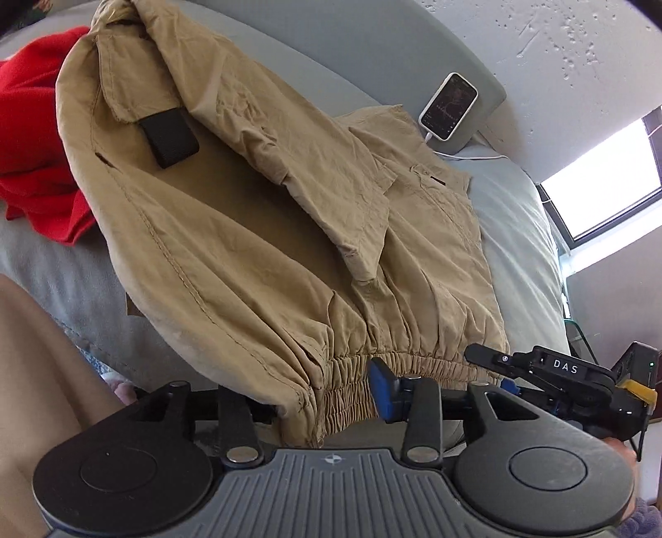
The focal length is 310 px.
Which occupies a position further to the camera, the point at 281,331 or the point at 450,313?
the point at 450,313

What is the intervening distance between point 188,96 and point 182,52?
0.099ft

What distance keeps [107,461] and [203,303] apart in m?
0.059

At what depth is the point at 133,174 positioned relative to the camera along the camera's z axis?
102mm

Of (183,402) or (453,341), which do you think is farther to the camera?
(453,341)

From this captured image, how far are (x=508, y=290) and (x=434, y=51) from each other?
523mm

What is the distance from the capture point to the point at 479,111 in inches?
22.30

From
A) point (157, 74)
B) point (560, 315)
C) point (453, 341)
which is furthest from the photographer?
point (560, 315)

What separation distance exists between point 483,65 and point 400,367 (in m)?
0.716

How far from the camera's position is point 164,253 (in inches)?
3.55

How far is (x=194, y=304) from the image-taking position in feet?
0.299

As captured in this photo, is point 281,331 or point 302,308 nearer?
point 281,331

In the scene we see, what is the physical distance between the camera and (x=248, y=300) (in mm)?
113

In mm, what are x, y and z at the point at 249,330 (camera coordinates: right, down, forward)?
(-30, 14, 104)

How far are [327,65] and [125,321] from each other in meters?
0.610

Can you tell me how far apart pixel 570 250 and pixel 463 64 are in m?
0.994

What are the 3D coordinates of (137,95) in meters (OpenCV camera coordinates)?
(-0.098, -0.097, 0.106)

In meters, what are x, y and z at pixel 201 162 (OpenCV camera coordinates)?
(-0.073, -0.070, 0.147)

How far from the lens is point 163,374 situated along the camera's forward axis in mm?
167

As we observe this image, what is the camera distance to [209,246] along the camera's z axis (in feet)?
0.374

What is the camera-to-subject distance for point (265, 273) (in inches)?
5.22

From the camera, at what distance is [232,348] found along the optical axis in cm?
9.2

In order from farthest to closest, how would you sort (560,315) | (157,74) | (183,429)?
(560,315)
(157,74)
(183,429)
